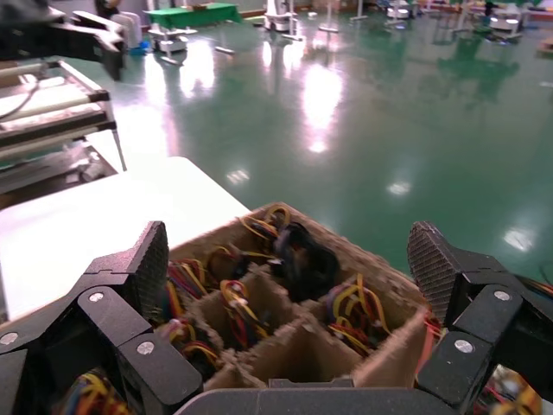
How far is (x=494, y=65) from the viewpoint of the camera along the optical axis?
4.281 m

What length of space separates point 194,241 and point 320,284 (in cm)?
16.9

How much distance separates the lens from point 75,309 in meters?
0.097

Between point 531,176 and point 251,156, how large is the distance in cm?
173.1

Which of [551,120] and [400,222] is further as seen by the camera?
[551,120]

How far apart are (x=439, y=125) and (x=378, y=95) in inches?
30.42

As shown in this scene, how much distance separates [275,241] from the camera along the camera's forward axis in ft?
1.584

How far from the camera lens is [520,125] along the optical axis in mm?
2930

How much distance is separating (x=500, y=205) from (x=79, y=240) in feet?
6.786

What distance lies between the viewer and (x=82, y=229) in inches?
36.29

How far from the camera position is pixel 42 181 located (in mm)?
1665

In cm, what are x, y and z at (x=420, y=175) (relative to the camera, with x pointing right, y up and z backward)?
(88.3, 19.9, -235.4)

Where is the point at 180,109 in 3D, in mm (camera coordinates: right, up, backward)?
(-846, 858, -3274)

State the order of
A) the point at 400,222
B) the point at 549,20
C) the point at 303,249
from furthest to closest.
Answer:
the point at 549,20 > the point at 400,222 > the point at 303,249

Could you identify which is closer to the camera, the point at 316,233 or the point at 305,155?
the point at 316,233

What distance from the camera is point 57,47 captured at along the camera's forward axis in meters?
0.300

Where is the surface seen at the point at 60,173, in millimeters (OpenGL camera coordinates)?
(-1012, 159, -1716)

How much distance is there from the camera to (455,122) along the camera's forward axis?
2.992 m

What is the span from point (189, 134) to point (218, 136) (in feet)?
0.744

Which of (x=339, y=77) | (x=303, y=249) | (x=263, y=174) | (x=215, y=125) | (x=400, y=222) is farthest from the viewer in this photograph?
(x=339, y=77)

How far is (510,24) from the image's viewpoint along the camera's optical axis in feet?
16.437

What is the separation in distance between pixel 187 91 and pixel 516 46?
4258mm

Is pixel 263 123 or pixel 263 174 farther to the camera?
pixel 263 123
